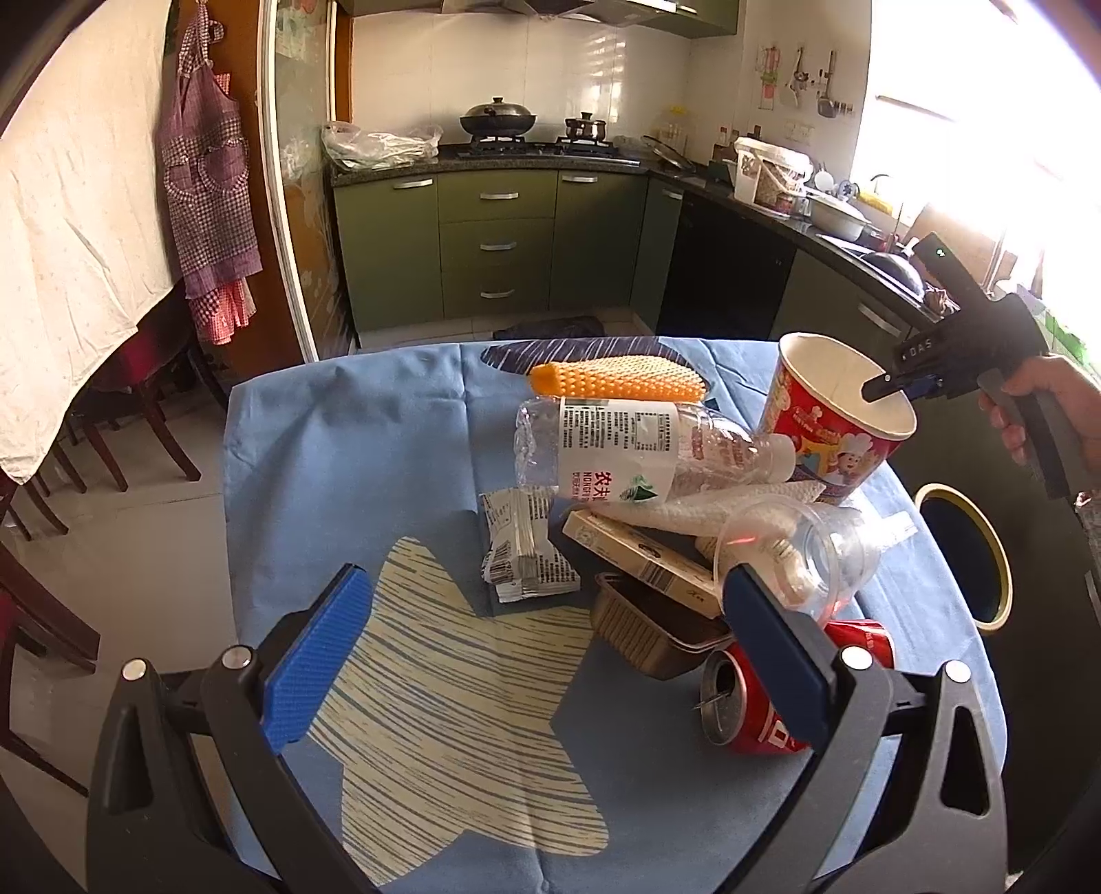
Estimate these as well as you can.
The width of the crushed plastic bottle at (x=621, y=451) is 5.8 centimeters.
In this photo, of the red crushed soda can at (x=740, y=718) and the crushed plastic bottle at (x=621, y=451), the one closer to the camera is the red crushed soda can.
